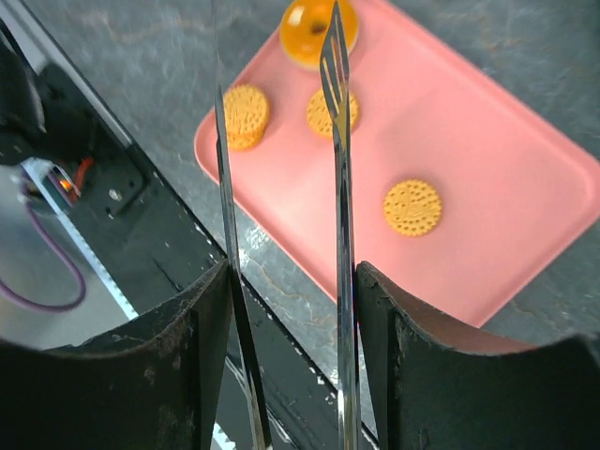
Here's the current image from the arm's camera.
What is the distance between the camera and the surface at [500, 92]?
11.4 inches
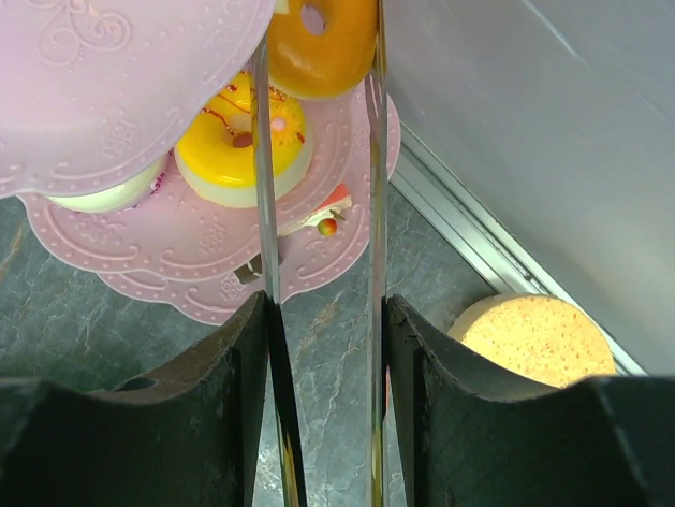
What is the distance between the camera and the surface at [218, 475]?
3.1 inches
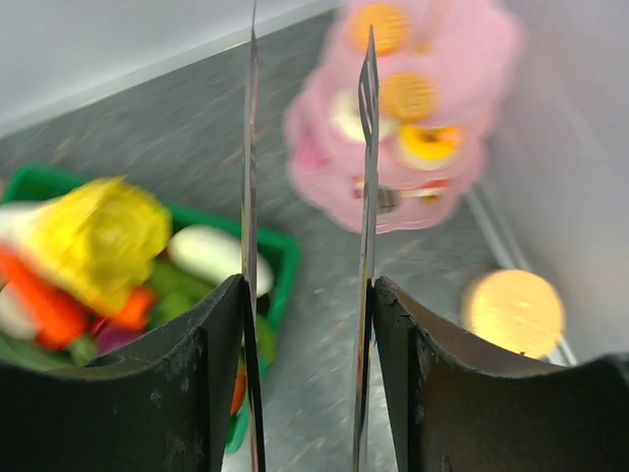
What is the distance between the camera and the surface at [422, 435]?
3.4 inches
